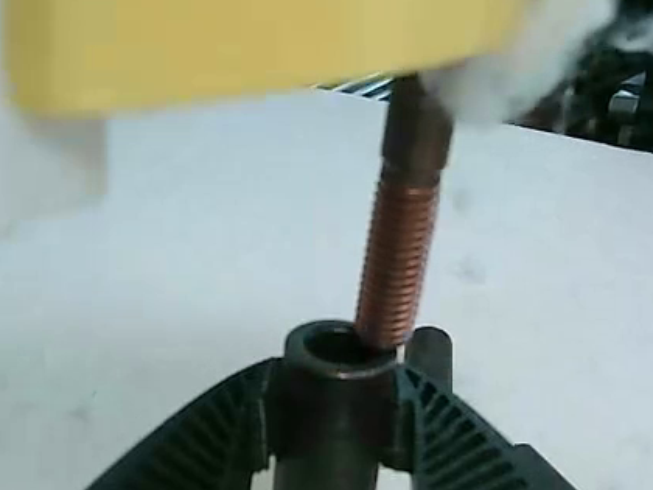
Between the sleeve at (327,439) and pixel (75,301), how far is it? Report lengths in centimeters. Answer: 25.1cm
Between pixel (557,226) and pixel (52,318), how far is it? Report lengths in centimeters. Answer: 26.3cm
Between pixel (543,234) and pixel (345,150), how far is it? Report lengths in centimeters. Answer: 16.6cm
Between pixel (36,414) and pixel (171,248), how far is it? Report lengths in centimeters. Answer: 13.2cm
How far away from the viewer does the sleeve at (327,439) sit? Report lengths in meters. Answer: 0.116m from the camera.
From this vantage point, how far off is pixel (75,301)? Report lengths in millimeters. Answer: It's roughly 337mm from the lens.
